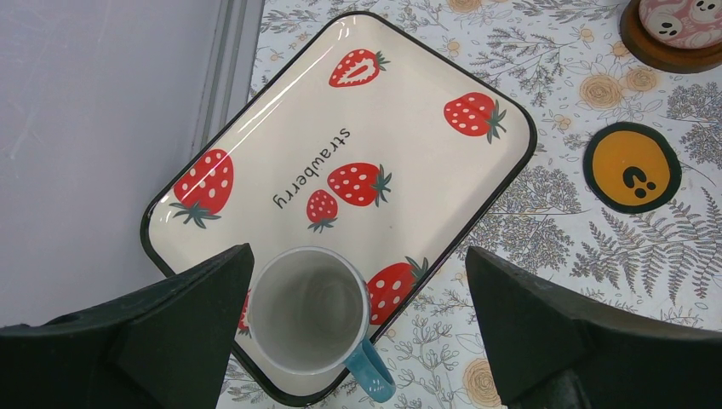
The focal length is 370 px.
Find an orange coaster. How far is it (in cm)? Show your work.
Position in the image: (633, 169)
Edge pixels: (604, 128), (657, 207)
Apparent span = sqrt((657 - 604)^2 + (207 - 128)^2) = 95 px
Actual span ≈ 8.7 cm
Distance = focal length * actual span / apparent span = 370 * 8.7 / 95 = 33.9 cm
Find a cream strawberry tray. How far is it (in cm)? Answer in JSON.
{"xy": [359, 165], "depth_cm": 37.6}
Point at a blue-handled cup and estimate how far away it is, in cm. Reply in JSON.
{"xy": [309, 307], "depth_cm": 33.4}
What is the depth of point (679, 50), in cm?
35.3
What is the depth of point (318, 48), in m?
0.41
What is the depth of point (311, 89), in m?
0.41
